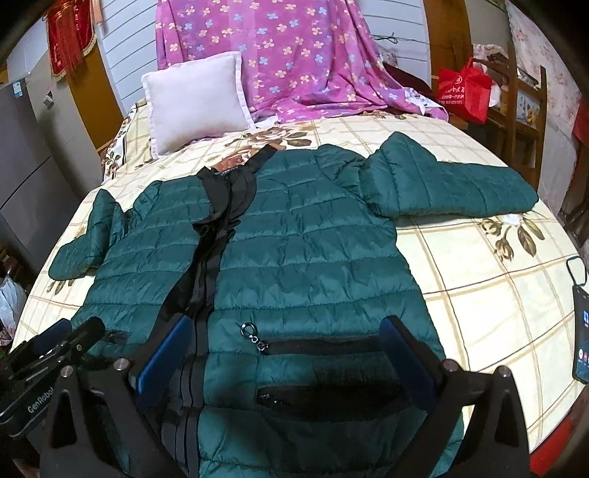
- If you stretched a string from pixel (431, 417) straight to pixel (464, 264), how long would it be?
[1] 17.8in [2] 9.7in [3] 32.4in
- 2
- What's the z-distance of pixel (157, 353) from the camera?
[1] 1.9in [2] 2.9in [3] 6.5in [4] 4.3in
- 2
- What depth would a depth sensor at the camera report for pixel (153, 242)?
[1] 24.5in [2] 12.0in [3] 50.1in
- 2
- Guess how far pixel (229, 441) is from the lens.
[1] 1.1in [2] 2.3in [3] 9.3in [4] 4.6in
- 4
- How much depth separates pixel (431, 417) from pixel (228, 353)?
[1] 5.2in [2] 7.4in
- 1
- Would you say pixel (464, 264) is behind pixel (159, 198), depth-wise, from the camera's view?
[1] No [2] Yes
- 1
